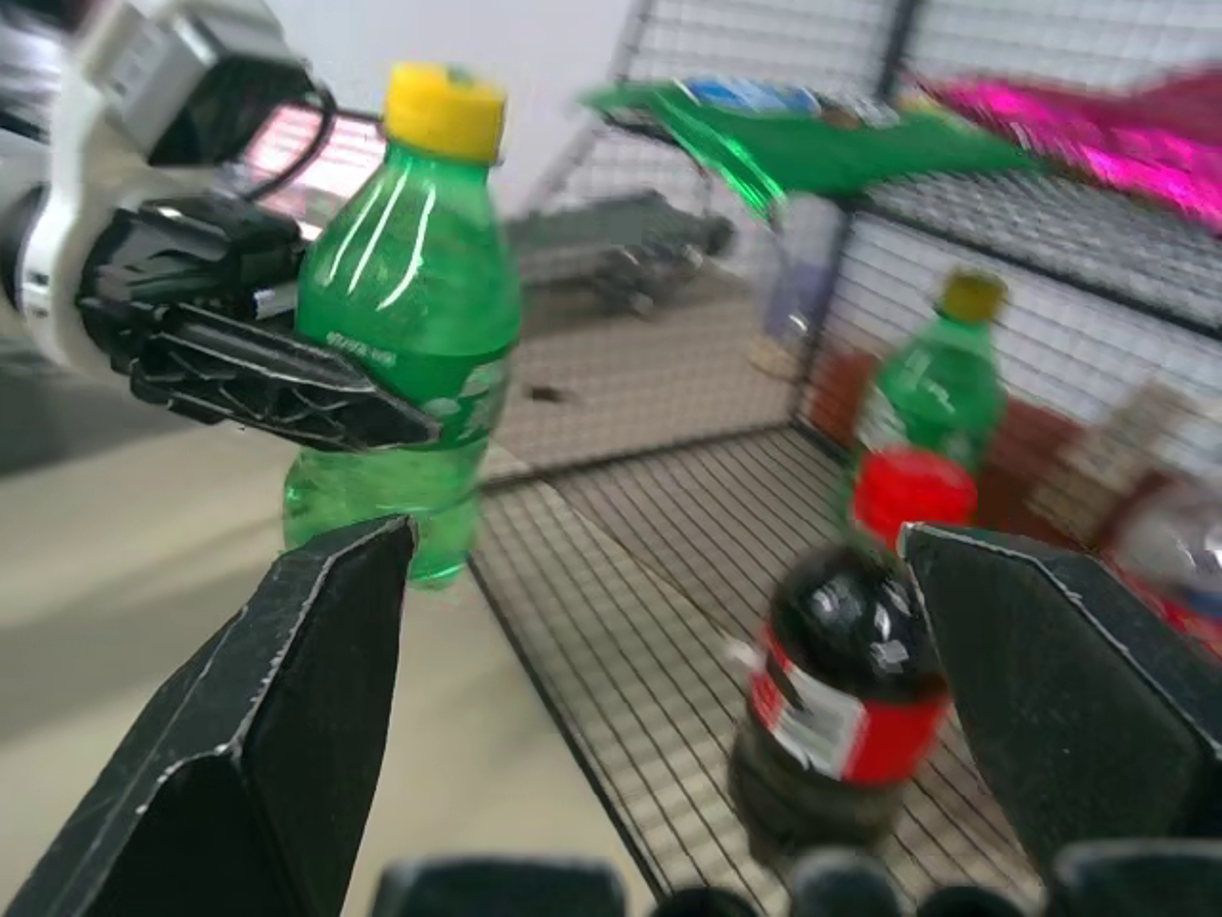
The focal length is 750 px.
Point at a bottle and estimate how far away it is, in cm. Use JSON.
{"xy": [409, 277], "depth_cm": 19.3}
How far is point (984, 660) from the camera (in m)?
0.083
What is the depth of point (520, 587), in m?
0.375
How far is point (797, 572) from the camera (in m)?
0.238
